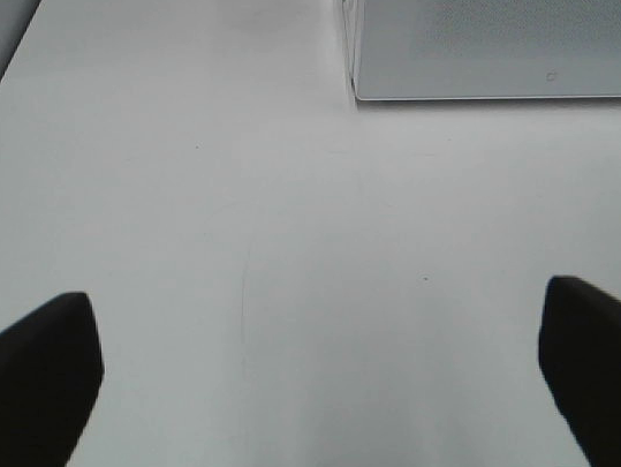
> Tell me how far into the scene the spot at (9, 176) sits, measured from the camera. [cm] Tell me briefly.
The range from the camera to the spot at (9, 176) is 47.1 centimeters.
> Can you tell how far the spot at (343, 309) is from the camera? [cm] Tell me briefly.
The camera sees the spot at (343, 309) at a depth of 39.4 centimeters.
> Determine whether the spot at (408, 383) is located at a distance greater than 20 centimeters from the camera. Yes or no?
yes
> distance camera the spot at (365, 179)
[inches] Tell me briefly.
The depth of the spot at (365, 179) is 18.5 inches.
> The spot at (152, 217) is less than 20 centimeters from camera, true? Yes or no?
no
